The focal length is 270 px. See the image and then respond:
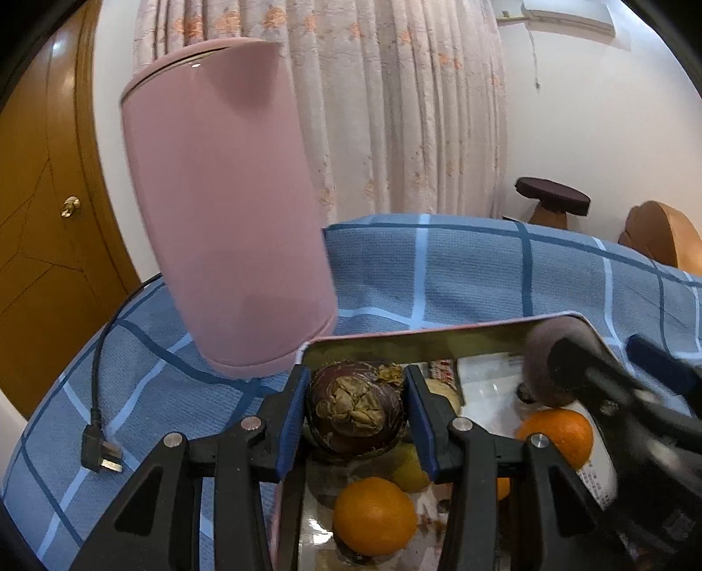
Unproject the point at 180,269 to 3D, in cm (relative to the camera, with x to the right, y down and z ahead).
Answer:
(-10.7, -2.1, 14.2)

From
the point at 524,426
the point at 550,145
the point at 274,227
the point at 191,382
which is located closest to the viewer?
the point at 524,426

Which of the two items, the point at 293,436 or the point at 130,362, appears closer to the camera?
the point at 293,436

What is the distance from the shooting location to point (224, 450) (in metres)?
0.060

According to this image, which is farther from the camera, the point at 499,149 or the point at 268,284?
the point at 499,149

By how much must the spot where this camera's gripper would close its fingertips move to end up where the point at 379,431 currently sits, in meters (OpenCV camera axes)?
(0.009, 0.011, -0.042)

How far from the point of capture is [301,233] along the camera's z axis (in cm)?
17.1

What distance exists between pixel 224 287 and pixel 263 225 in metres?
0.045

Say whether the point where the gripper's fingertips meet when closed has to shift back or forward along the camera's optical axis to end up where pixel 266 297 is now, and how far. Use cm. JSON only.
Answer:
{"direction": "forward", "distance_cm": 3.5}

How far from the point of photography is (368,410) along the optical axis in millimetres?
90

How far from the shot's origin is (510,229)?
0.748 feet

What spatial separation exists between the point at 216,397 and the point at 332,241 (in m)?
0.185

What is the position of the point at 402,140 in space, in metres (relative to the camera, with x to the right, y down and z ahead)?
(0.218, -0.730, 1.043)

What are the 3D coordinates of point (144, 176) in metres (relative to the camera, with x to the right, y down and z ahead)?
(-0.119, -0.072, 0.106)

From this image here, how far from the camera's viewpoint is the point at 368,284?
0.266 meters

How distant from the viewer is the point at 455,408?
0.418 feet

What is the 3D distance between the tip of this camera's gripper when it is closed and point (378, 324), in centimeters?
9.7

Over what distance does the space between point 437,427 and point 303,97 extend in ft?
3.254

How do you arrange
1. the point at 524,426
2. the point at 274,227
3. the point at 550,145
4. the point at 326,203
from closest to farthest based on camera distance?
1. the point at 524,426
2. the point at 274,227
3. the point at 326,203
4. the point at 550,145

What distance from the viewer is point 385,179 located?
1098 millimetres

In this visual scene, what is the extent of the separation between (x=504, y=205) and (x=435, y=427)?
261.8 cm

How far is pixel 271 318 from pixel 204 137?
0.120 meters

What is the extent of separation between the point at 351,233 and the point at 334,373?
190mm

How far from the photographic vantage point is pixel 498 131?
5.226ft

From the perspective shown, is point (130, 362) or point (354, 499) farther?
point (130, 362)

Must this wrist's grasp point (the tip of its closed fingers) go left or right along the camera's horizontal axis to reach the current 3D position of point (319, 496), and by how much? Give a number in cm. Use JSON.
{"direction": "left", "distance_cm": 1.8}

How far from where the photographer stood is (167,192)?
0.112 m
